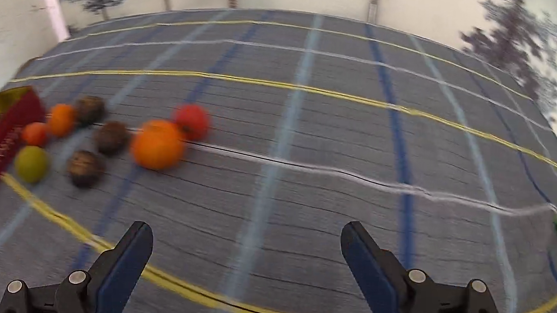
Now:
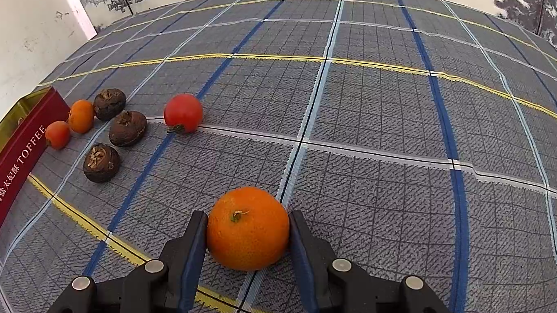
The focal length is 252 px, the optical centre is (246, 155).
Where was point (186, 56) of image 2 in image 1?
[165, 71]
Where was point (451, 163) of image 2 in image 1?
[402, 187]
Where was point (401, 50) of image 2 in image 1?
[367, 82]
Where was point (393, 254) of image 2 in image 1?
hidden
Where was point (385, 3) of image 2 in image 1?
[357, 35]
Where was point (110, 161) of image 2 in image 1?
[94, 168]
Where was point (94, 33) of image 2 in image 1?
[67, 33]
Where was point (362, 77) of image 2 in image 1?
[330, 106]
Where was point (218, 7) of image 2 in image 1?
[195, 23]
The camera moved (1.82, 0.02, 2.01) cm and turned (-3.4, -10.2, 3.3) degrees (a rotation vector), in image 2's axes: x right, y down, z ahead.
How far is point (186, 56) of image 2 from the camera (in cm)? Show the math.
In image 1: (165, 71)
Lens distortion: too large to triangulate
Estimated depth ~ 29.7 cm
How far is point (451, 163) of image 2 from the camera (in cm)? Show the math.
In image 1: (402, 187)
Lens distortion: too large to triangulate
Estimated depth ~ 12.1 cm
